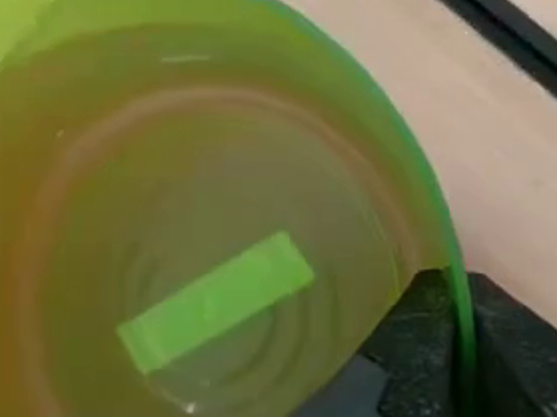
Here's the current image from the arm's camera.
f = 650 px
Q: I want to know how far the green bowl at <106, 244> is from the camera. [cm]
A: That's 15.4 cm.
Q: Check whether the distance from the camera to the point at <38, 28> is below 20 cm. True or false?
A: true
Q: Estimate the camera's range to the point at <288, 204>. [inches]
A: Depth: 5.6 in.
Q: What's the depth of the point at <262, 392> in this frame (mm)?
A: Around 143 mm.
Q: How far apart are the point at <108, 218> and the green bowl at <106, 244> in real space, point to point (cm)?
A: 0.6 cm or so.
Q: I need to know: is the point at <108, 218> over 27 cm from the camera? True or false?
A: false
